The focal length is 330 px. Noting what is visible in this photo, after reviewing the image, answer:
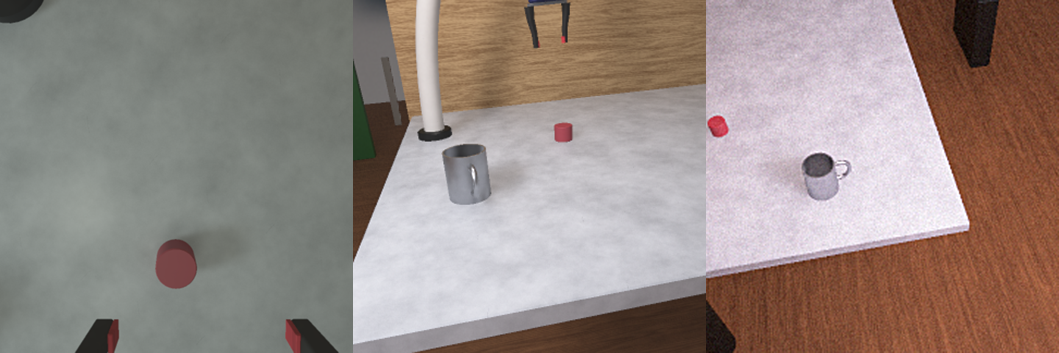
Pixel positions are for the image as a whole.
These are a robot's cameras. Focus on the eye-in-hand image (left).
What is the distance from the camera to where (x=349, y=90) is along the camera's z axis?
36.6cm

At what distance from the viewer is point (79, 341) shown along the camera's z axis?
382 millimetres

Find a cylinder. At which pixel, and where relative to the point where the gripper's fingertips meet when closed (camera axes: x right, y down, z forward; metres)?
(176,264), offset (-0.013, 0.018, 0.182)

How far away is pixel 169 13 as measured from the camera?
0.355 m

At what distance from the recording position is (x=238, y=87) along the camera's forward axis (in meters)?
0.363

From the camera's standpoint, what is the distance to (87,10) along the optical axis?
0.353m

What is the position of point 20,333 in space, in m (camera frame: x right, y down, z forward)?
(-0.183, 0.183, 0.380)

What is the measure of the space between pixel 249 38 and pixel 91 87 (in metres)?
0.181

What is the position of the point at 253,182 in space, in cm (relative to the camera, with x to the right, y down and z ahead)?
(8.7, 0.7, 37.2)

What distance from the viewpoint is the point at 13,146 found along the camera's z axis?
363mm

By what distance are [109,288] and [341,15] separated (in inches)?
15.78

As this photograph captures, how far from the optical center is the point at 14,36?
0.354 meters

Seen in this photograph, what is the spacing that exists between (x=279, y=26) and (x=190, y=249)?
0.262 m

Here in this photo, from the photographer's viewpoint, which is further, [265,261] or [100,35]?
[265,261]

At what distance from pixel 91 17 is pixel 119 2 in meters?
0.035

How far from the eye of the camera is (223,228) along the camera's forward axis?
376 millimetres
